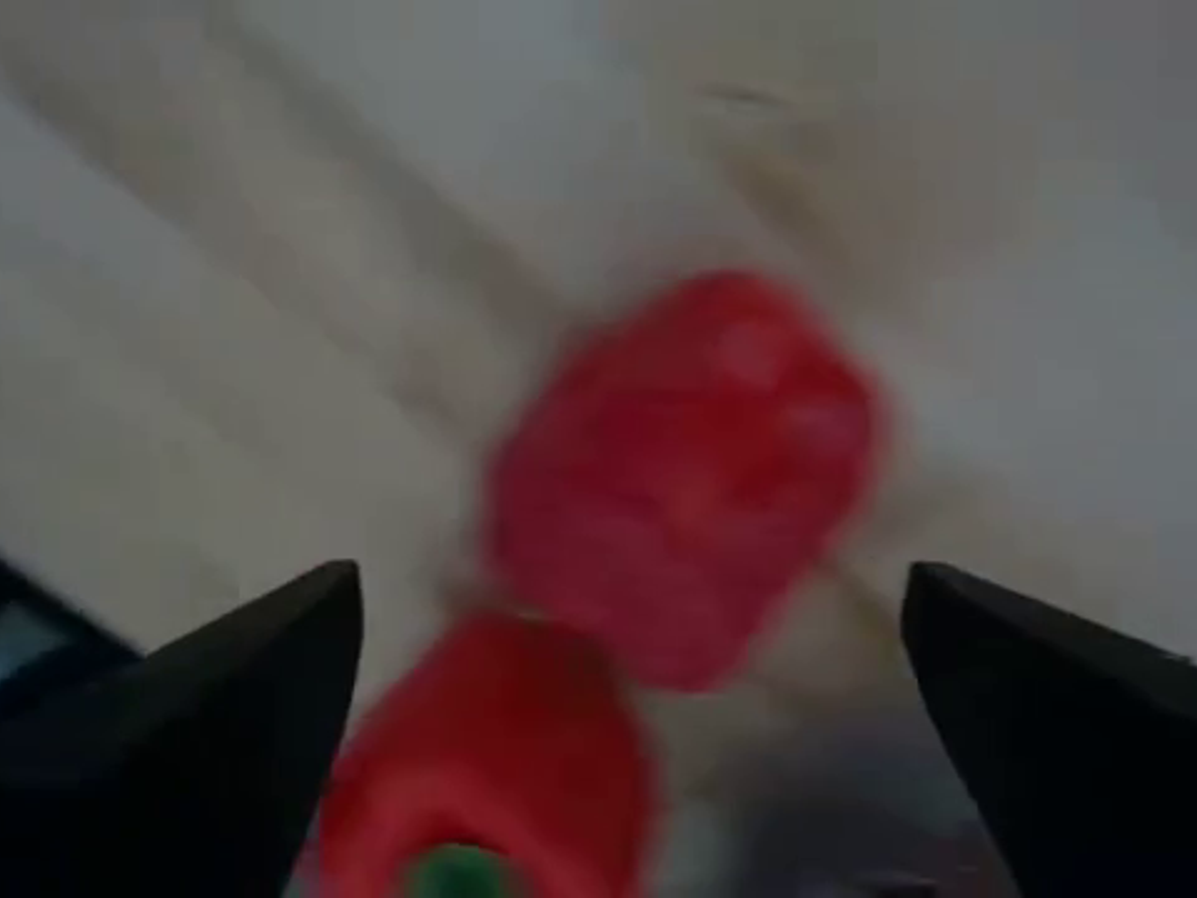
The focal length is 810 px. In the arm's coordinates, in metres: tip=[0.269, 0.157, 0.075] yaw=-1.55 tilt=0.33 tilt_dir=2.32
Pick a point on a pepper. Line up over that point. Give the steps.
Pepper: at (684, 475)
Going straight down, the gripper lands at: (677, 465)
Offset right in the image ≈ 0.002 m
Offset up in the image ≈ -0.002 m
Image right, in the arm's axes = (cos(yaw), sin(yaw)) = (cos(-1.55), sin(-1.55)) = (0.021, -1.000)
Image up, in the arm's axes = (-sin(yaw), cos(yaw)) = (1.000, 0.021)
Move = offset right × image right + offset up × image up = 0.002 × (0.021, -1.000) + (-0.002) × (1.000, 0.021) = (-0.002, -0.002) m
New position = tip + move = (0.269, 0.157) + (-0.002, -0.002) = (0.267, 0.155) m
Distance to move = √((-0.002)² + (-0.002)²) = 0.003 m
Lined up before moving (within 0.02 m)? 0.003 < 0.02, so yes
